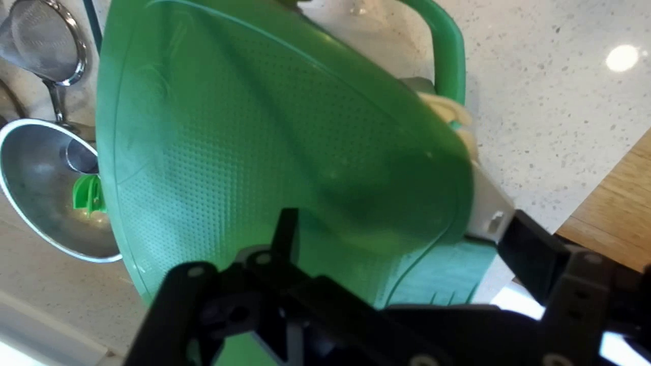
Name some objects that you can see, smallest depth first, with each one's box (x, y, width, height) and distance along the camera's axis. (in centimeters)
1. metal mesh strainer: [0, 0, 80, 85]; 40.9 cm
2. green plastic utensil: [72, 174, 34, 41]; 48.5 cm
3. metal bowl: [0, 119, 122, 143]; 48.8 cm

